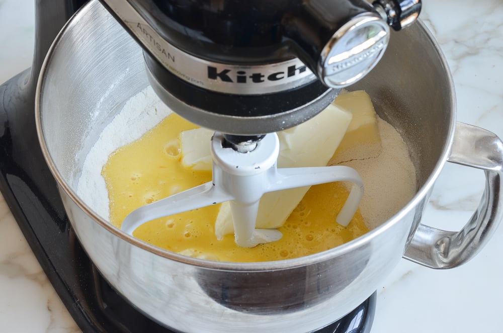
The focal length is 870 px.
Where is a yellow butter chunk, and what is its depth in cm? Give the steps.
Position in the image: (295, 154)
Edges: (221, 237), (342, 109)
Size in pixels = sqrt((342 - 221)**2 + (237 - 109)**2) = 176 px
Physical size ~ 10.0 cm
Distance from the camera = focal length * physical size / size in pixels = 870 * 10.0 / 176 = 49.4 cm
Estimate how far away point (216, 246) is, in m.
0.488
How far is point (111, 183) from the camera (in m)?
0.512
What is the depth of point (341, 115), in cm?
49.7
